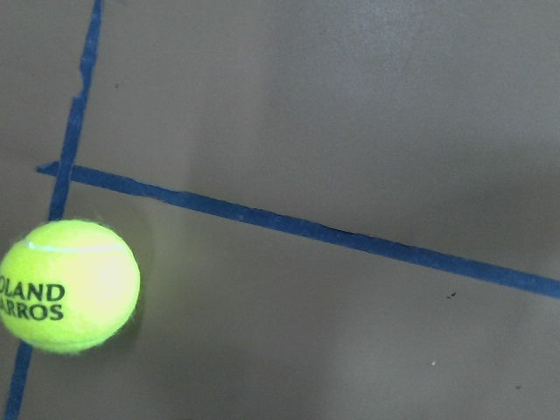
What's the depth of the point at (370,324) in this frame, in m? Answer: That's 0.239 m.
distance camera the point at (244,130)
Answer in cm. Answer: Approximately 24.2 cm.
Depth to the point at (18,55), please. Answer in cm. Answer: 25.2 cm, roughly.
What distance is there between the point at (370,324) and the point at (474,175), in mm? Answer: Looks like 105 mm.
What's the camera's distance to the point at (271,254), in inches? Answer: Roughly 9.5 in.
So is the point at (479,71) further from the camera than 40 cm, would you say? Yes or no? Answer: No
